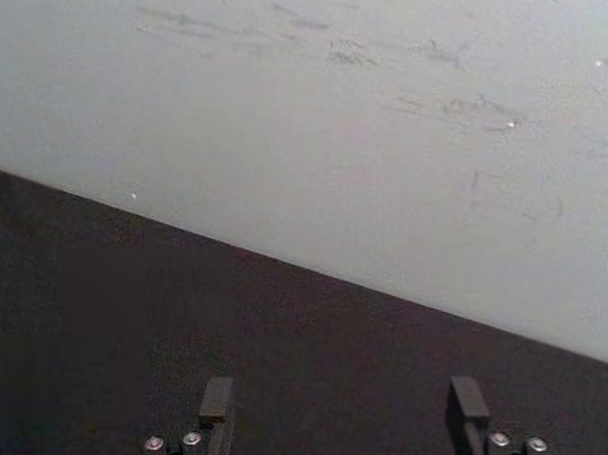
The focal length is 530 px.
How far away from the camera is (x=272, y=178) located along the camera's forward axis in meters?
0.408

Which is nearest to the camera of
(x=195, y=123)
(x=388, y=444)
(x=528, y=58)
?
(x=388, y=444)

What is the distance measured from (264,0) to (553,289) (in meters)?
0.296

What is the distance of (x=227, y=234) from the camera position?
1.435 feet

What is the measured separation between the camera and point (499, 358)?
14.83 inches

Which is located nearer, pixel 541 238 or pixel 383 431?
pixel 383 431

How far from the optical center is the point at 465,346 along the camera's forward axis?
1.240ft

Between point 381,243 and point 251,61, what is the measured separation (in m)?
0.166

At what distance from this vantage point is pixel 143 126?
41.4 cm

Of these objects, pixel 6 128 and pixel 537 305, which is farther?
pixel 6 128

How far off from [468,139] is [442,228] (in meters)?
0.070

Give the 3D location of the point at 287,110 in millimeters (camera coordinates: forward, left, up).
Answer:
(383, 12, 85)

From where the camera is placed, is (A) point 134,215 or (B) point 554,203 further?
(A) point 134,215

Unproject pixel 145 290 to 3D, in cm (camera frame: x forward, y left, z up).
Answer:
(35.9, 10.6, -4.3)

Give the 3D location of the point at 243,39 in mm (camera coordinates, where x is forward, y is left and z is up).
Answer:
(369, 41, 130)

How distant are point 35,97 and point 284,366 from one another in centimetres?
29.2

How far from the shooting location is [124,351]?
0.311m

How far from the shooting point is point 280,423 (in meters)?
0.293

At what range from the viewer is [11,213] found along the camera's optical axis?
15.64 inches

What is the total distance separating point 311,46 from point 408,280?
191 mm

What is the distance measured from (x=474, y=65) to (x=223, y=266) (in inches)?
8.89

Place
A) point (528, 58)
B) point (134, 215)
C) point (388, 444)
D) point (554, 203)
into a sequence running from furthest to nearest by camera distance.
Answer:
point (134, 215)
point (554, 203)
point (528, 58)
point (388, 444)

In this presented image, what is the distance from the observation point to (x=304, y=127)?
1.267ft
